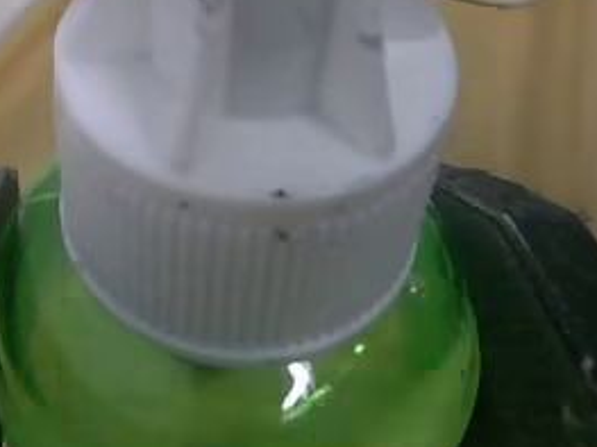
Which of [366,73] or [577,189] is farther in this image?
[577,189]

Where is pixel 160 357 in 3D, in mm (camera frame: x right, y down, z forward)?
(-10, 10, 66)

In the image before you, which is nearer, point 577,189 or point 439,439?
point 439,439

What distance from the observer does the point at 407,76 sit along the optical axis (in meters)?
0.061

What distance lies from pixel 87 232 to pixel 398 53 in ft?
0.082

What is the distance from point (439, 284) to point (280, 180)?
2.6cm

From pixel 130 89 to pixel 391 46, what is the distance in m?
0.018

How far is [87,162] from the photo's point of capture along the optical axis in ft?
0.194

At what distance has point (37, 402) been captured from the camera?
0.070 metres

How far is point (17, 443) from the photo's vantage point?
72mm

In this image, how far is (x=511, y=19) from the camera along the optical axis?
445mm

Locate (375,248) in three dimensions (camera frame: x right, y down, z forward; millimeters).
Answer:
(5, 2, 63)

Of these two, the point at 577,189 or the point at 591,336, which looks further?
the point at 577,189

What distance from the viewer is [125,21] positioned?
0.194 feet

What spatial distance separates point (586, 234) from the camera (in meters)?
0.079

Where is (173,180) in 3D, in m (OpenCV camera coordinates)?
(-0.008, -0.003, 0.056)

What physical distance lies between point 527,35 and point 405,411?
1.286 feet

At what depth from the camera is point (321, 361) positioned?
0.068m

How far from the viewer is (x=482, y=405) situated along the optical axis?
8.0 cm

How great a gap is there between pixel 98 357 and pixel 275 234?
0.063ft
